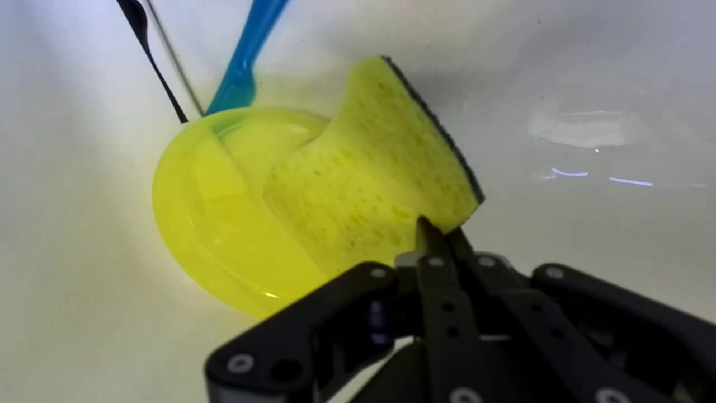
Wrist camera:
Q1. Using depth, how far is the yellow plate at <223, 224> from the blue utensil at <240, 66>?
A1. 116 millimetres.

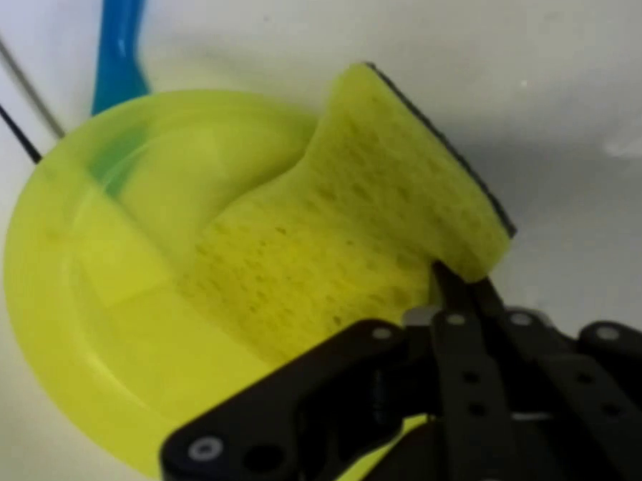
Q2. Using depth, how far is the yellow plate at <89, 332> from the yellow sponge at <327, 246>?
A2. 125 millimetres.

